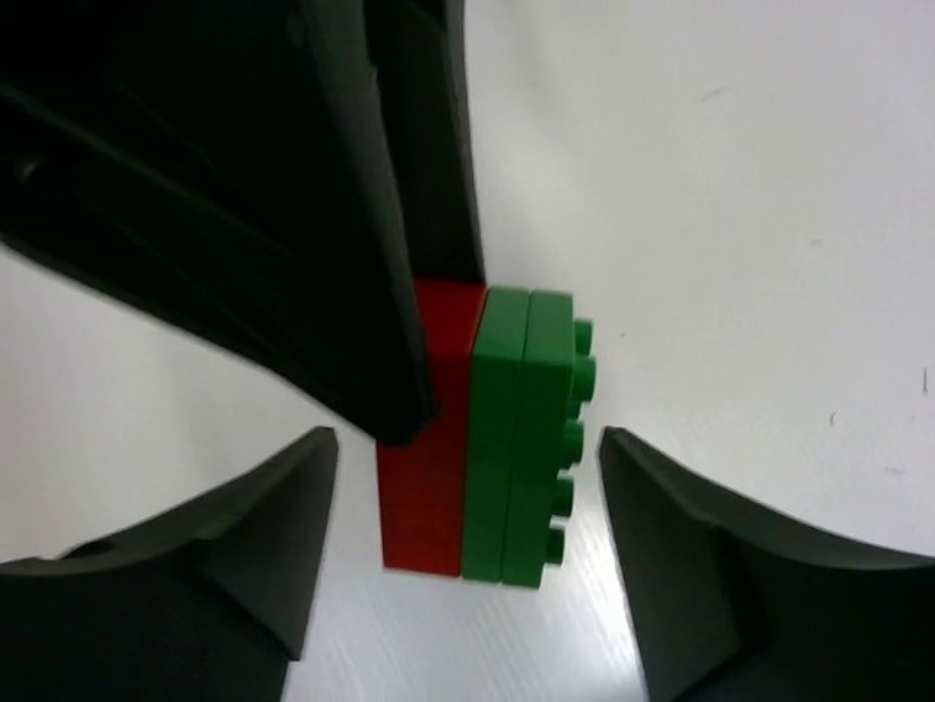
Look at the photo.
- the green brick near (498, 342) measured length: 7 centimeters
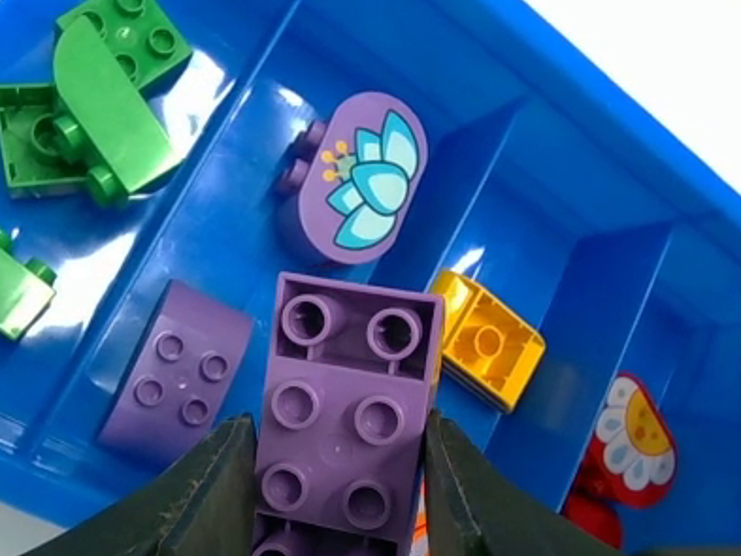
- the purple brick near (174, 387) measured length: 6 centimeters
